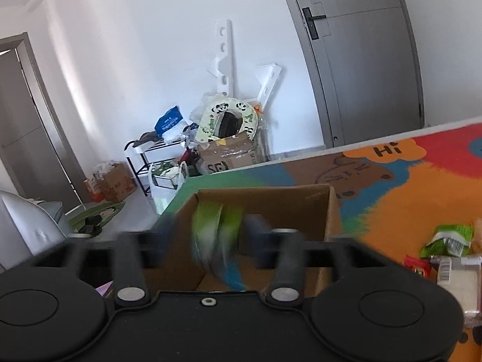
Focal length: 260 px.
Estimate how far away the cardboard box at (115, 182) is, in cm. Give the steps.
Physical size ≈ 29.6 cm
Edges: (108, 171), (124, 198)
Apparent size = sqrt((124 - 108)^2 + (198 - 171)^2) = 31 px
Depth = focal length * physical size / apparent size = 260 * 29.6 / 31 = 248.3 cm
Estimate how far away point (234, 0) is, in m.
1.56
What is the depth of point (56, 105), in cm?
228.9
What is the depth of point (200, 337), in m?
0.04
